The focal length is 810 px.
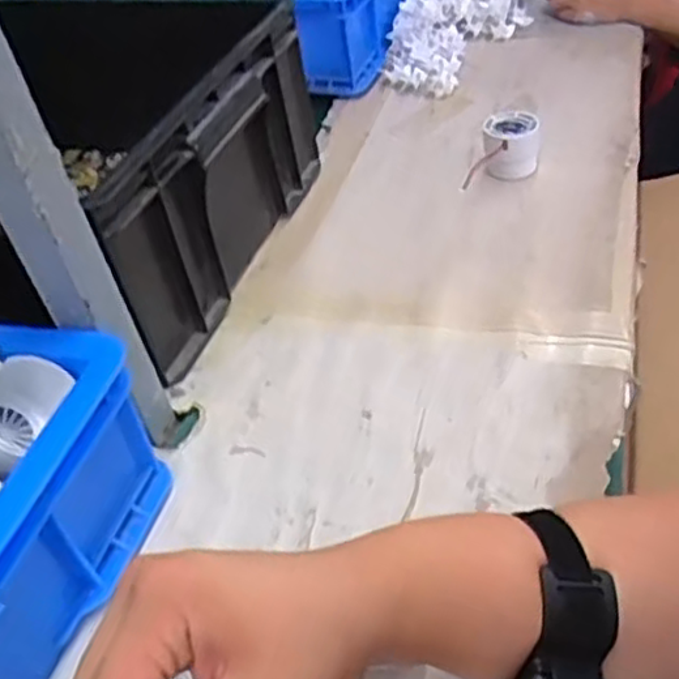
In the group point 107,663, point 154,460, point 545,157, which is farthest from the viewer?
point 545,157

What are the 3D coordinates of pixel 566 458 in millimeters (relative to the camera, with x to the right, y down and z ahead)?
(148, 78, 510)

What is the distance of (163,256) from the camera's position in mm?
621

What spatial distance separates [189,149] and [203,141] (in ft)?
0.07

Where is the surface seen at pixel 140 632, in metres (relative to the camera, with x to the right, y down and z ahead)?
(-0.069, 0.104, 0.296)

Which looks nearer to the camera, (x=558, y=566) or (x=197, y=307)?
(x=558, y=566)

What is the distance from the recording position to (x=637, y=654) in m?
0.35

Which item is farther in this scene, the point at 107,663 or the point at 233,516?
the point at 233,516

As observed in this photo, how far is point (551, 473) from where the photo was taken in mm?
505

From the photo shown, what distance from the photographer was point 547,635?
344 millimetres

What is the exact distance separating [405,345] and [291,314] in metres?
0.10

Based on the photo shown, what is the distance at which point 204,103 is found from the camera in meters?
0.63

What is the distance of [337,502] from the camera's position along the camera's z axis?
52.1 cm

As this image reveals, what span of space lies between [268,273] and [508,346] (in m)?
0.23

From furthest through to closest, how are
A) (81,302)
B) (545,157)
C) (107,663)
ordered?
1. (545,157)
2. (81,302)
3. (107,663)

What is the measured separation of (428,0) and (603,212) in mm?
508

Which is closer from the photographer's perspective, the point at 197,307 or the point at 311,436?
the point at 311,436

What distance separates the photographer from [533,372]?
0.58m

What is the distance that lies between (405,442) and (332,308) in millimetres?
163

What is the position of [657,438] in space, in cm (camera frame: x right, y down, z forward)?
(36.8, 11.4, 89.1)

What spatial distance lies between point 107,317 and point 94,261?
0.03 metres

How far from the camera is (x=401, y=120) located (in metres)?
0.94

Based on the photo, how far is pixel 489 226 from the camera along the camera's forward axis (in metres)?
0.76
